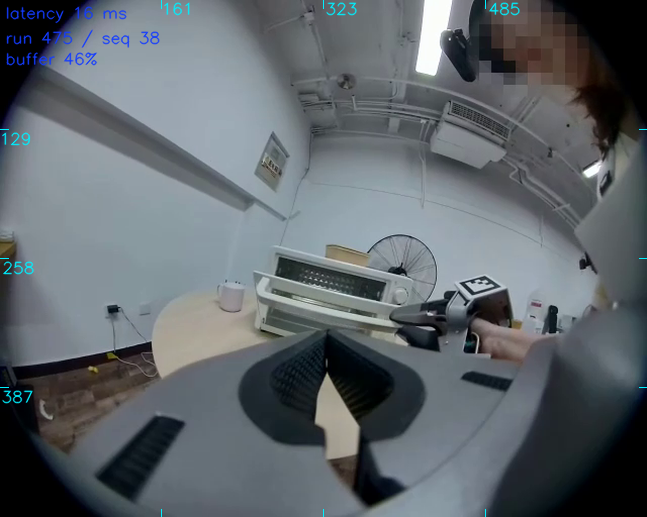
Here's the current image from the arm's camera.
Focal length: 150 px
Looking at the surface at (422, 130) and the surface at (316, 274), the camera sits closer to the surface at (316, 274).
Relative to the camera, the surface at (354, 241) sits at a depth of 6.4 feet.
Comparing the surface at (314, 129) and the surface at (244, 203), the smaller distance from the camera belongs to the surface at (244, 203).
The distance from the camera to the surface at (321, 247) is 6.6 feet.
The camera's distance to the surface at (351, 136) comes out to 6.8 feet.
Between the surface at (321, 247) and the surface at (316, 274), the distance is 5.3 feet.
